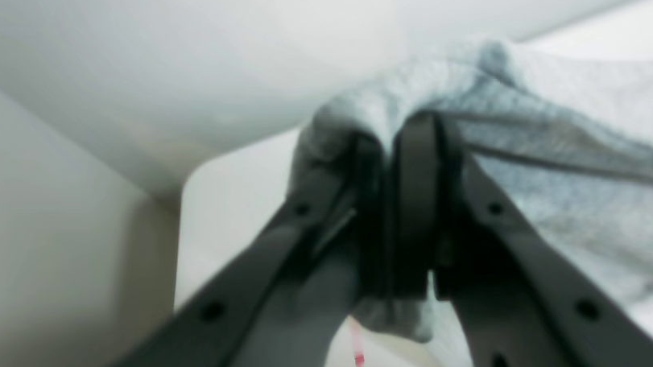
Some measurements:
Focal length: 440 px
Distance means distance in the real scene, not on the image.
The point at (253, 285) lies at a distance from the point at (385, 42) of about 0.565 m.
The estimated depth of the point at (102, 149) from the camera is 0.731 m.
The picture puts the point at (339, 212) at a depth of 0.092 m.
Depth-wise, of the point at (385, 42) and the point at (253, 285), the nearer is the point at (253, 285).
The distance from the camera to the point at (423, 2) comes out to 0.545 m.
